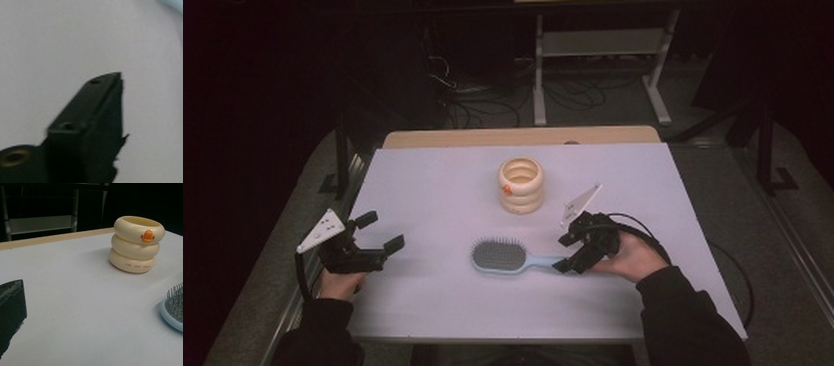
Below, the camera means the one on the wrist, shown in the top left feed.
- camera to the surface at (162, 172) distance pls
Give it in centimeters.
= 15.5
- What's the 3D distance the surface at (161, 84) to the surface at (162, 172), in centimeters?
= 4.4
- Depth-wise, which is further back, the surface at (73, 145) or the surface at (15, 0)?
= surface at (15, 0)
- Along the viewing direction, how far away is the surface at (161, 84), in centimeters?
= 16.5
